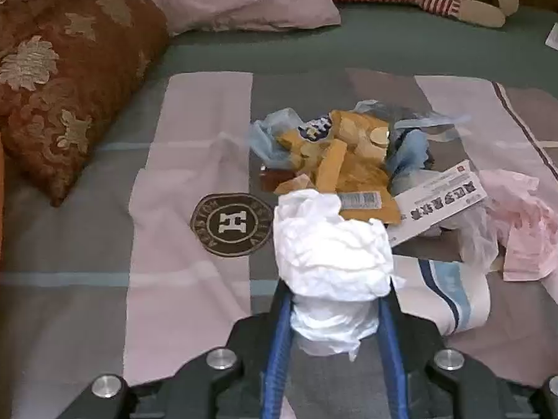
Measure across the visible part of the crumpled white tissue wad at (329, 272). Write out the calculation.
Physical span ≈ 3.3 cm
Edge pixels: (281, 279), (393, 264)
Span in pixels = √((393 − 281)² + (279 − 264)²) = 113 px
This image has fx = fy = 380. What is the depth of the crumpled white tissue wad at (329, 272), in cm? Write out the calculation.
Distance from the camera = focal length × physical span ÷ span in pixels = 380 × 3.3 ÷ 113 = 11.1 cm
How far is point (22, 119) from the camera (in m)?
0.31
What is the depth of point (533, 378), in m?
0.26
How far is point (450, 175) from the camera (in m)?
0.31
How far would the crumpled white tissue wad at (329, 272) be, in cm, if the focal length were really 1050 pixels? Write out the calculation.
Distance from the camera = focal length × physical span ÷ span in pixels = 1050 × 3.3 ÷ 113 = 30.7 cm
